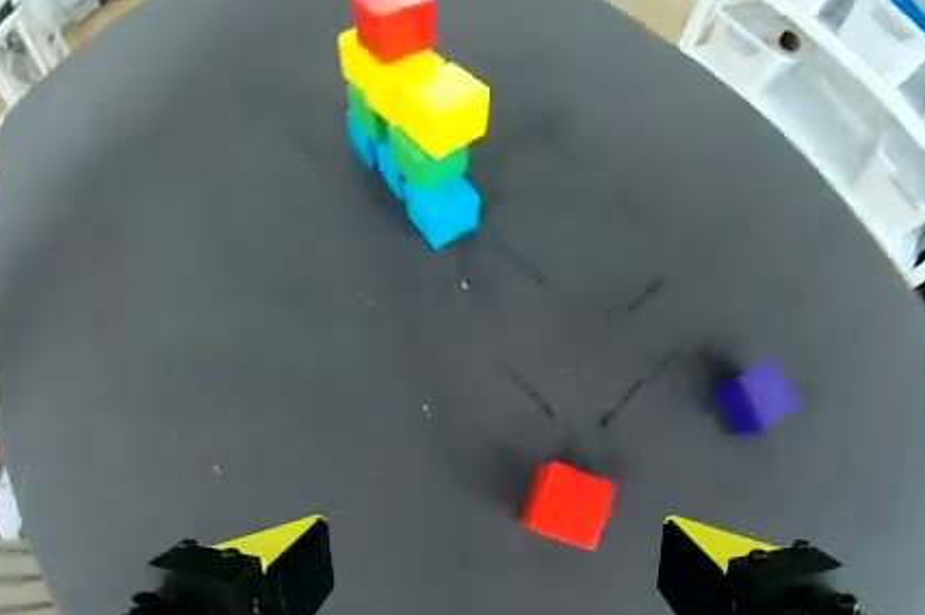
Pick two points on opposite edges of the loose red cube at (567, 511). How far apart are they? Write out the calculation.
Real size ≈ 3.2 cm
Edge pixels: (557, 542), (581, 470)
Size in pixels = √((581 - 557)² + (542 - 470)²) = 76 px
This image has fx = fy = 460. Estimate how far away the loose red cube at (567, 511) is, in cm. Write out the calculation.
Depth = focal length · real size / size in pixels = 460 · 3.2 / 76 = 19.4 cm
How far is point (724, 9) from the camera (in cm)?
104.4
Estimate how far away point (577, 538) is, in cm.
18.0
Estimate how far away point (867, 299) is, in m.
0.280
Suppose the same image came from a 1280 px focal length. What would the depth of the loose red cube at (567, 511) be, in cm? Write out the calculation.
Depth = focal length · real size / size in pixels = 1280 · 3.2 / 76 = 53.9 cm
